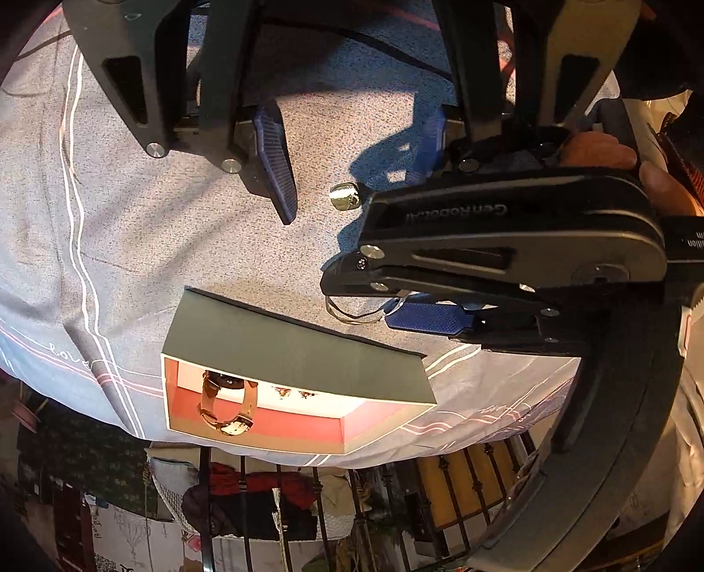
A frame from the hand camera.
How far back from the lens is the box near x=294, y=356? Approx. 157 mm
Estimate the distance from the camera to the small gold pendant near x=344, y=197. Approx. 116 mm
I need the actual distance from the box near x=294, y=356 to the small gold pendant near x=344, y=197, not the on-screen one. Approx. 96 mm
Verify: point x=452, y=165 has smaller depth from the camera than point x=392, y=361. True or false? True
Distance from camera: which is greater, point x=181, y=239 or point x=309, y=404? Point x=309, y=404
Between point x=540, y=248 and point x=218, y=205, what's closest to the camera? Point x=540, y=248
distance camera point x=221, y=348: Approx. 132 mm
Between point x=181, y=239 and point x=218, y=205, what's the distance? Approx. 27 mm
